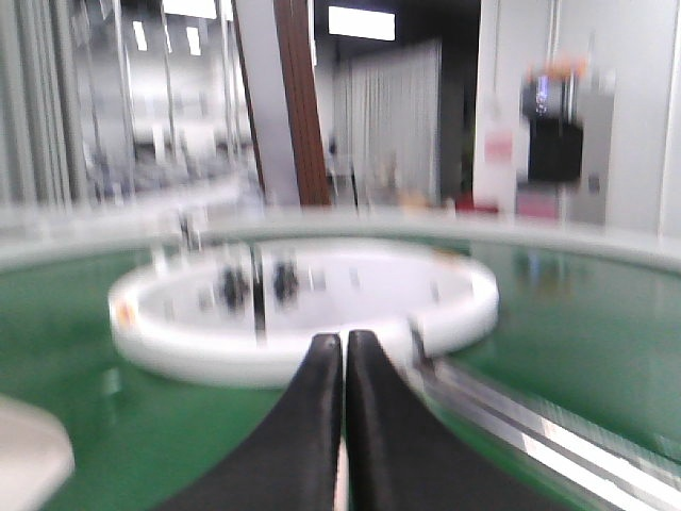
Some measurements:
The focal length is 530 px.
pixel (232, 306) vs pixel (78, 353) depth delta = 35.2 cm
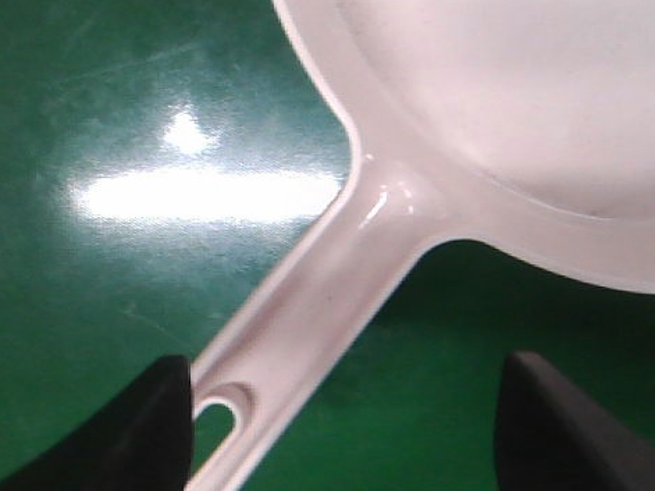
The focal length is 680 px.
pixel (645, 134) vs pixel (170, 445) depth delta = 12.9 cm
